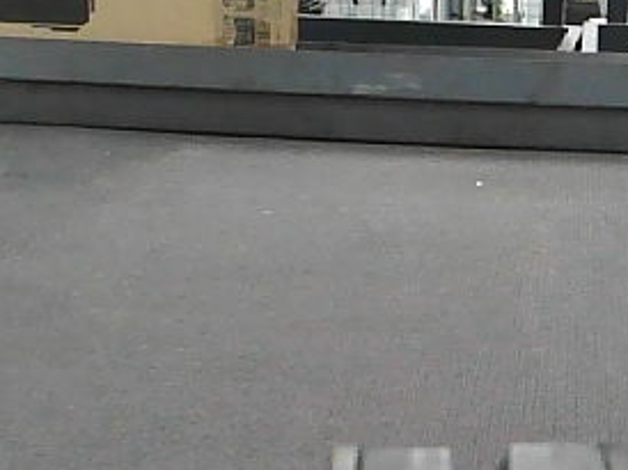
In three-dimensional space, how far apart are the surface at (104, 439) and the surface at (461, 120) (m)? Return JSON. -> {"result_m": 0.537}
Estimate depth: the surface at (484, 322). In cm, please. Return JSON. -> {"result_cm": 60.5}
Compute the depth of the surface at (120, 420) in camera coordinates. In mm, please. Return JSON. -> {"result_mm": 518}
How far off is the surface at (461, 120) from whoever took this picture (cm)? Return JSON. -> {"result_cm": 95.9}
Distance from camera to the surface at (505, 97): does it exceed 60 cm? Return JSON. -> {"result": true}
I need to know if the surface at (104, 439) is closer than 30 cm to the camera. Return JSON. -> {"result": false}
